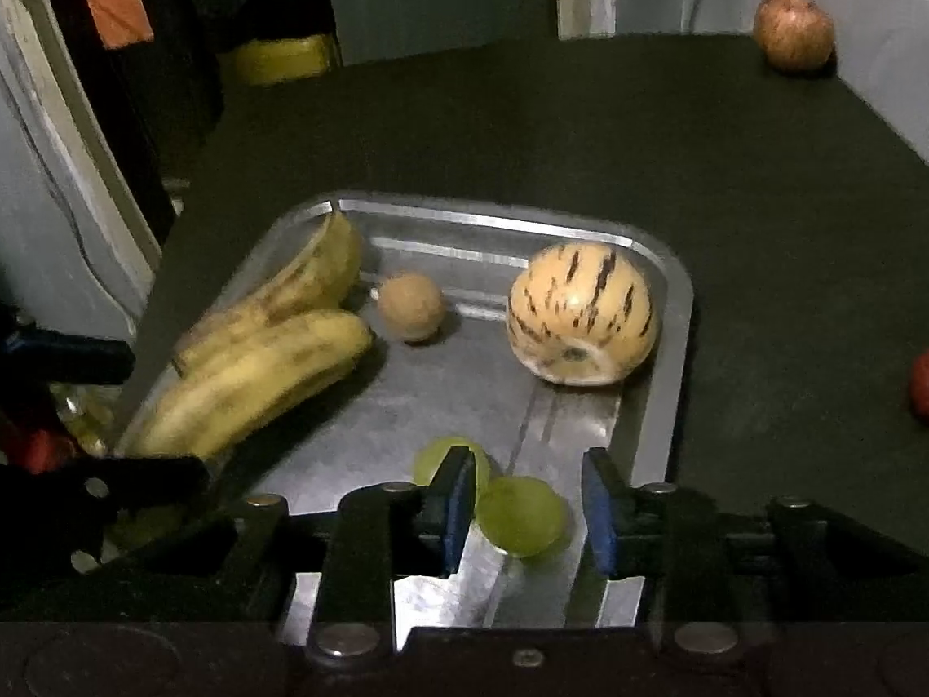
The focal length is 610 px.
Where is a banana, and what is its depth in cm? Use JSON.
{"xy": [265, 374], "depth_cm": 20.5}
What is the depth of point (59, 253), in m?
0.75
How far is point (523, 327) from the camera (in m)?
0.21
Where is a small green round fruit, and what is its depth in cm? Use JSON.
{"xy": [519, 510], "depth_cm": 18.3}
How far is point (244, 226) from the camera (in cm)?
31.7
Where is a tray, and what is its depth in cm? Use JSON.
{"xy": [455, 385], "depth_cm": 24.0}
